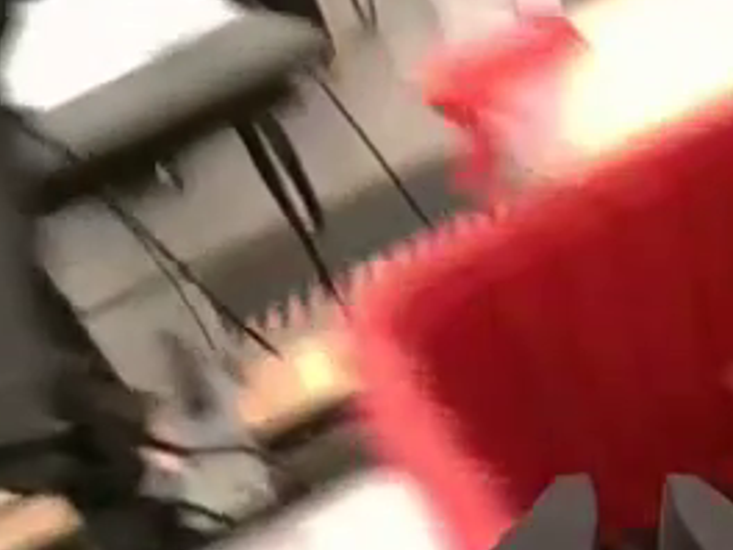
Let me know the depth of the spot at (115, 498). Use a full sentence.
Measured from the camera, the spot at (115, 498) is 58.2 cm away.

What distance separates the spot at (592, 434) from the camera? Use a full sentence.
The camera is separated from the spot at (592, 434) by 41.6 cm.

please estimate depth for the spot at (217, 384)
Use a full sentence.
The camera sees the spot at (217, 384) at a depth of 68.7 cm.

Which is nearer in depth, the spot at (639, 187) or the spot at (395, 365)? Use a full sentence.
Comparing the spot at (639, 187) with the spot at (395, 365), the nearer to the camera is the spot at (395, 365).

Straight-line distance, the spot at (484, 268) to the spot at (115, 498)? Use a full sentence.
Going straight from the spot at (484, 268) to the spot at (115, 498) covers 32.7 cm.

